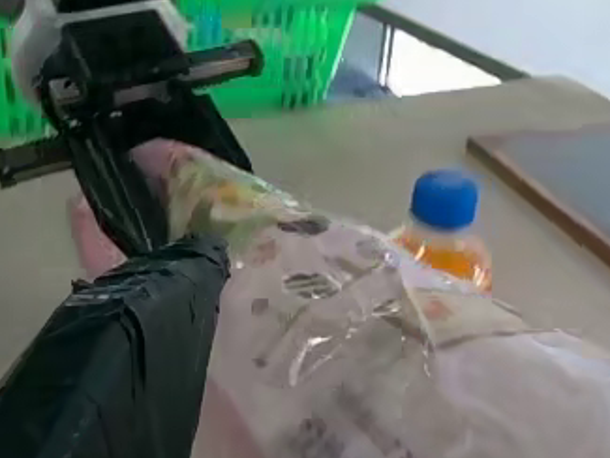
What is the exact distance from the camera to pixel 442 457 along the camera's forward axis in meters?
0.097

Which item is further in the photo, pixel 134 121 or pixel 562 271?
pixel 562 271

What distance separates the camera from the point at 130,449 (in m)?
0.072

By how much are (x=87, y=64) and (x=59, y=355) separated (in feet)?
0.696

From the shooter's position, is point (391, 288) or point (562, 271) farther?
point (562, 271)

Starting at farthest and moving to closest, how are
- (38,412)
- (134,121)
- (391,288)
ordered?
(134,121) > (391,288) > (38,412)

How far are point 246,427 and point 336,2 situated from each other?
2.060 feet

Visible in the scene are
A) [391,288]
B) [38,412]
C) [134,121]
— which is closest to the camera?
[38,412]

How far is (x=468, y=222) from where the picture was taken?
312 millimetres

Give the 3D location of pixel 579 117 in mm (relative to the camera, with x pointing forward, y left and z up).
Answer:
(756, -292, 118)

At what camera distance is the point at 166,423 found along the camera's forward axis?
0.081m

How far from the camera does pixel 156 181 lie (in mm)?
242

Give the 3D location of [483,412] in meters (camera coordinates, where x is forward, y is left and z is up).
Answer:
(0.100, -0.025, -0.025)

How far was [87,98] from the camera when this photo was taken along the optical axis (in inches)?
10.45

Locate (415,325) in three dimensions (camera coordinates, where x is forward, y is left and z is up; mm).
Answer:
(120, -18, -16)

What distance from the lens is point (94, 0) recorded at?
0.271m

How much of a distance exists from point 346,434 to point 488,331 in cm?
2.7

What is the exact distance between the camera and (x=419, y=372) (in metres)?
0.111

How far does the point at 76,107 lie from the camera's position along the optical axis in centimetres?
26.9

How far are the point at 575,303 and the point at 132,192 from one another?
32.6 cm

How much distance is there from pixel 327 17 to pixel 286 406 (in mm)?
629

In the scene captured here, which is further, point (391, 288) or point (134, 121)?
point (134, 121)
